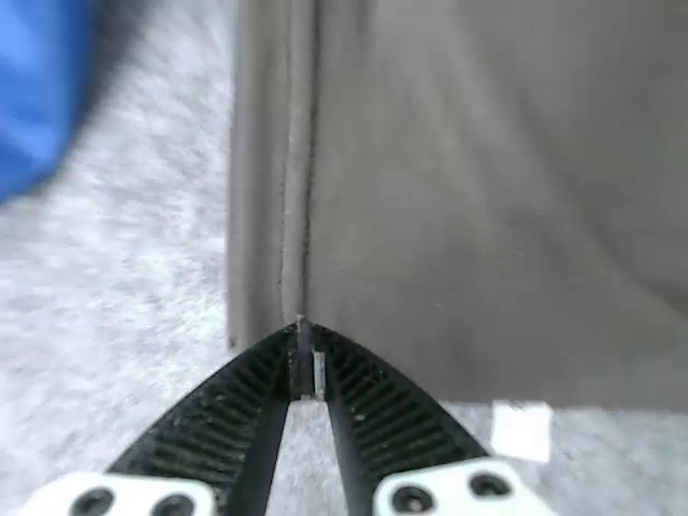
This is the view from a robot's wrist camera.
Give the depth of the point at (x=496, y=172) relative to the camera. (in millimeters)
Around 130 millimetres.

Depth-wise, the small white tag at (x=520, y=428) or the point at (x=614, y=140): which comes first?
The nearer one is the point at (x=614, y=140).

Work out how far the point at (x=466, y=378) is from the camera's viewpoint. (in millimeters)
I'd say 141 millimetres.

How far is the point at (x=496, y=172) located from the small white tag at (x=520, y=428), in millimeters?
Around 79 millimetres, point to point.

Estimate how far from the lens the point at (x=257, y=67) is. (in millimeters)
The camera is 124 millimetres from the point at (x=257, y=67).

What is the distance between the camera and the point at (x=278, y=157), in millimeters?
Estimated at 130 millimetres.

How far away does the point at (x=528, y=424) sit from the point where this was shot, in millimeters?
150 millimetres or so.

In three-dimensional space, how far apart are the point at (x=301, y=412) and the point at (x=466, y=378), in millimeters?
Best guess: 51 millimetres.

